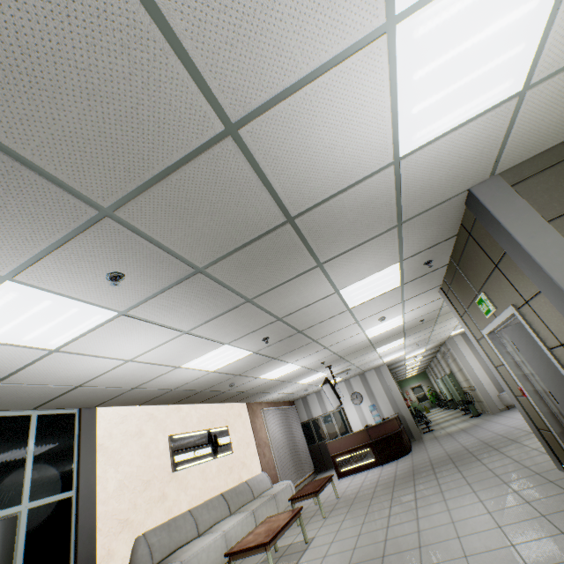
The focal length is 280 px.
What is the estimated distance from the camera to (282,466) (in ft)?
33.9

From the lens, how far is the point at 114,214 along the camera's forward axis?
1937mm

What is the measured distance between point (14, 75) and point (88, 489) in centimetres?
580

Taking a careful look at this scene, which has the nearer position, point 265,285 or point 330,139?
point 330,139

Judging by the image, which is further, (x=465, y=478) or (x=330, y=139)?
(x=465, y=478)

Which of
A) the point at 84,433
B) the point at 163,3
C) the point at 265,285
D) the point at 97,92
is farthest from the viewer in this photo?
the point at 84,433

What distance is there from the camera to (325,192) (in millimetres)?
2381

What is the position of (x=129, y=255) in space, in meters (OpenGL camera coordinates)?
(-1.24, 0.22, -2.28)

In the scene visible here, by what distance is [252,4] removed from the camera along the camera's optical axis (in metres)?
1.24

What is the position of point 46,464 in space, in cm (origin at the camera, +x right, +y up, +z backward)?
(-362, -281, -433)

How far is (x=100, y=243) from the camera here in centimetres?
209

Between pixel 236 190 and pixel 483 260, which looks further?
pixel 483 260

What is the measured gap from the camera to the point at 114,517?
4766 mm

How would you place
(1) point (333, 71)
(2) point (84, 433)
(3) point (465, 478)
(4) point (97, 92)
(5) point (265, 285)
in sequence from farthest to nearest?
1. (3) point (465, 478)
2. (2) point (84, 433)
3. (5) point (265, 285)
4. (1) point (333, 71)
5. (4) point (97, 92)

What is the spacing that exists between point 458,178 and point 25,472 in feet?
22.1

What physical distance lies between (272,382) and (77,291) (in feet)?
23.3

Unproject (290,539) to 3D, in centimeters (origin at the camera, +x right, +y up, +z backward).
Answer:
(17, -520, -569)

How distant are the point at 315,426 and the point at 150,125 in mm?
14306

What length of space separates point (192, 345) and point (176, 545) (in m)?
4.06

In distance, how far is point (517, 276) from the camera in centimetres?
299

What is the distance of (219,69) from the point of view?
141 centimetres

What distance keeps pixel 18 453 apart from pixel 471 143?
680 centimetres

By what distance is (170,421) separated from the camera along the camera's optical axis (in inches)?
267
